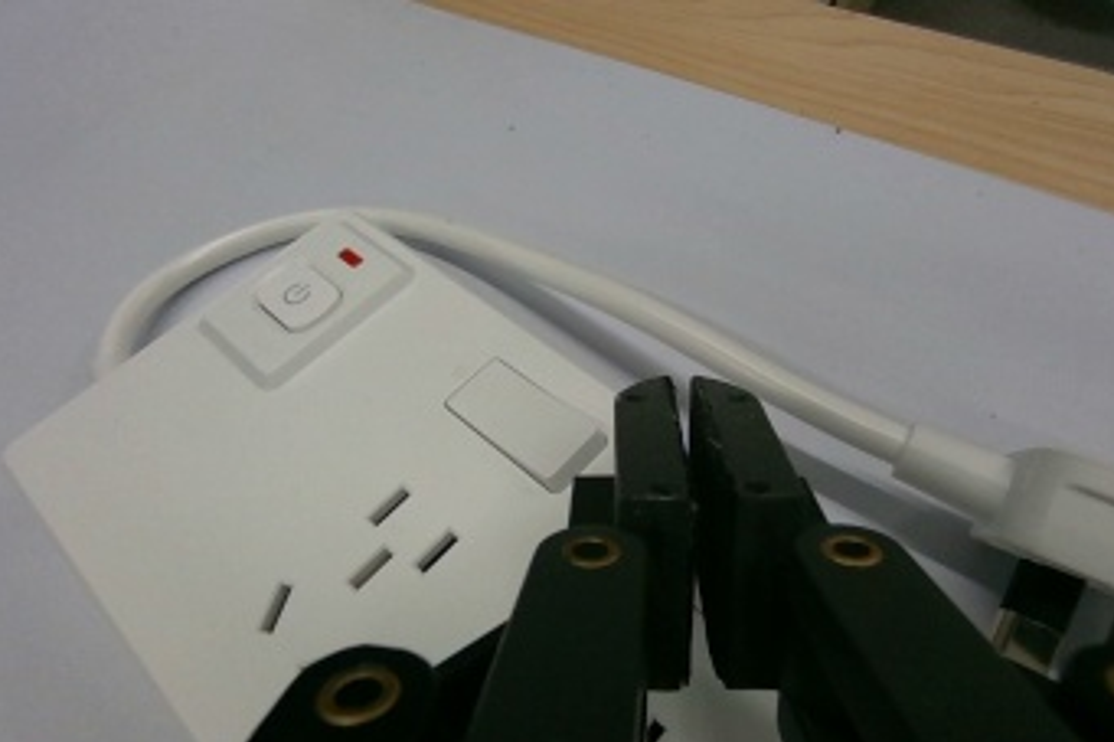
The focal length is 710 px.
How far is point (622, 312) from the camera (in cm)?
14.9
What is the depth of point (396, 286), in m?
0.148
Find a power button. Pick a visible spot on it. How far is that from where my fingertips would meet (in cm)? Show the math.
Where the fingertips would meet: pixel (675, 433), depth ~ 11.2 cm
Power button: pixel (295, 295), depth ~ 14.6 cm
Ahead = object depth - fingertip depth = 14.6 - 11.2 = 3.4 cm
Right of the fingertips ~ -7.6 cm
Down from the fingertips ~ -2.6 cm
Total distance = sqrt(ahead**2 + right**2 + down**2) = sqrt(3.4**2 + (-7.6)**2 + (-2.6)**2) = 8.7 cm
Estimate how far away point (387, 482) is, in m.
0.123
